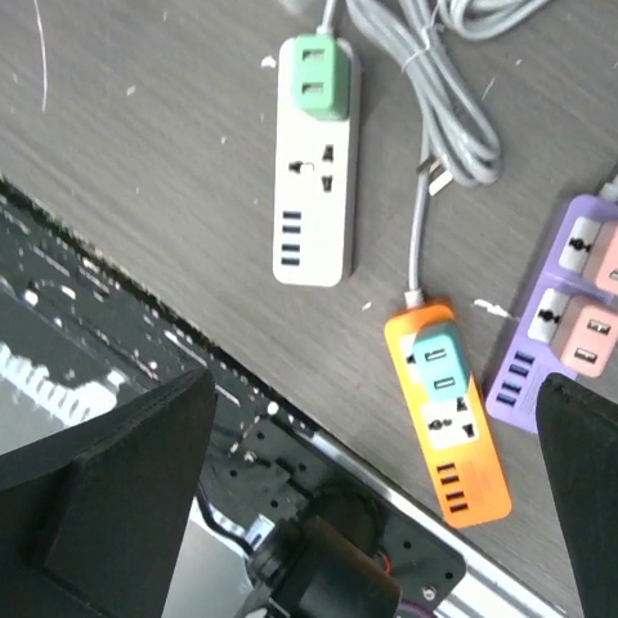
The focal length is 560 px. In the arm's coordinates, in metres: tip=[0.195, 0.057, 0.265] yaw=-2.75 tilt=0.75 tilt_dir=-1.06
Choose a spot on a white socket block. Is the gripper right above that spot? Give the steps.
White socket block: pixel (314, 142)
Where the gripper would land: (414, 298)
Offset right in the image ≈ -0.064 m
Offset up in the image ≈ 0.103 m
Image right, in the arm's axes = (cos(yaw), sin(yaw)) = (cos(-2.75), sin(-2.75)) = (-0.924, -0.382)
Image up, in the arm's axes = (-sin(yaw), cos(yaw)) = (0.382, -0.924)
Move = offset right × image right + offset up × image up = -0.064 × (-0.924, -0.382) + 0.103 × (0.382, -0.924) = (0.098, -0.071) m
New position = tip + move = (0.195, 0.057) + (0.098, -0.071) = (0.293, -0.014) m
Length of the move = √(0.098² + (-0.071)²) = 0.121 m
Lined up (within 0.02 m)? 0.121 ≥ 0.02, so no
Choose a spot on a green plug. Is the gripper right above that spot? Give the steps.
Green plug: pixel (322, 63)
Where the gripper would land: (414, 298)
Offset right in the image ≈ -0.048 m
Offset up in the image ≈ 0.138 m
Image right, in the arm's axes = (cos(yaw), sin(yaw)) = (cos(-2.75), sin(-2.75)) = (-0.924, -0.382)
Image up, in the arm's axes = (-sin(yaw), cos(yaw)) = (0.382, -0.924)
Move = offset right × image right + offset up × image up = -0.048 × (-0.924, -0.382) + 0.138 × (0.382, -0.924) = (0.097, -0.109) m
New position = tip + move = (0.195, 0.057) + (0.097, -0.109) = (0.292, -0.052) m
Length of the move = √(0.097² + (-0.109)²) = 0.146 m
Lined up (within 0.02 m)? 0.146 ≥ 0.02, so no
